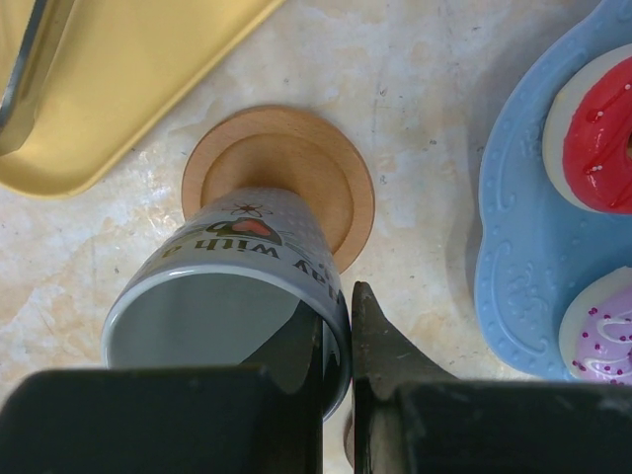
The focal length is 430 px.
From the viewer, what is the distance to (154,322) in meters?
0.139

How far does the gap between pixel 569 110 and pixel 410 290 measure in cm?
11.1

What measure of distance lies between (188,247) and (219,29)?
0.341 feet

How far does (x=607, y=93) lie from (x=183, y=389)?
0.573ft

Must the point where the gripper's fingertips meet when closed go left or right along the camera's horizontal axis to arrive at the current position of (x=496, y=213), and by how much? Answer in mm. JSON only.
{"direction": "right", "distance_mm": 72}

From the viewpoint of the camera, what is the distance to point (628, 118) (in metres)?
0.148

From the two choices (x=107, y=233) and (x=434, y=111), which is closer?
(x=434, y=111)

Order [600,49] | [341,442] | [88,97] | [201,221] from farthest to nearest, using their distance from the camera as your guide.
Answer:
[341,442] > [88,97] > [600,49] > [201,221]

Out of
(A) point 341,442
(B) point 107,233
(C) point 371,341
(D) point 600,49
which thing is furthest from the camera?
(A) point 341,442

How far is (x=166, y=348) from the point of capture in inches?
5.55

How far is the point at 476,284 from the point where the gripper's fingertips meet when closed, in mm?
82

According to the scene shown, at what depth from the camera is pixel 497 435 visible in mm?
40

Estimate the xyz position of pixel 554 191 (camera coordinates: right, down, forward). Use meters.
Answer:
(0.112, -0.022, 0.193)

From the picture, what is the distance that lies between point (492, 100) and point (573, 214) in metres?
0.069

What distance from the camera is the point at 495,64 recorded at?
0.586ft

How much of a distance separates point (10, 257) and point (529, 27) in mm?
269

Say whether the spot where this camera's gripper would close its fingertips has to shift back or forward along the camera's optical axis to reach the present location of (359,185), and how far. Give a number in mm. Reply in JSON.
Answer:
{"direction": "forward", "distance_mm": 48}

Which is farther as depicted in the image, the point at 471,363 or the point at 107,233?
the point at 471,363

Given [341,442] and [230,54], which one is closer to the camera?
[230,54]

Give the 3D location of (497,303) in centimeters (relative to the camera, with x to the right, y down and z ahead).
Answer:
(8.9, 3.3, 20.4)

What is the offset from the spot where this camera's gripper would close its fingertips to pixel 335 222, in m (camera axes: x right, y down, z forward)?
(0.001, -0.026, 0.056)

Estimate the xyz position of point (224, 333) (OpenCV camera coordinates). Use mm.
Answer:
(-33, 35, 158)

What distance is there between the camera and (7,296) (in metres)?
0.234

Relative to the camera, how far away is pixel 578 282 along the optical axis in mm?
211

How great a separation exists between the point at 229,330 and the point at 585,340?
0.162 meters

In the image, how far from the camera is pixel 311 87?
186 millimetres

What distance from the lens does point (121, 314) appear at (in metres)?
0.118
